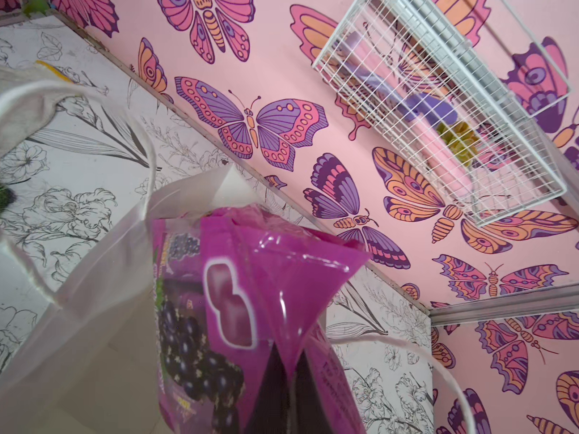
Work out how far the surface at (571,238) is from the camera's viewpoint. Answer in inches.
approx. 18.4 in
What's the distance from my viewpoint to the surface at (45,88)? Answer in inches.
approx. 15.3 in
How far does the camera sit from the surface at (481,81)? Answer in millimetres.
approx. 322 mm
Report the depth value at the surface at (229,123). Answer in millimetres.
approx. 538 mm
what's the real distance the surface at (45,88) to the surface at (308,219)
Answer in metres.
approx. 0.543 m
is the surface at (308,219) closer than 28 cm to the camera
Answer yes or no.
no
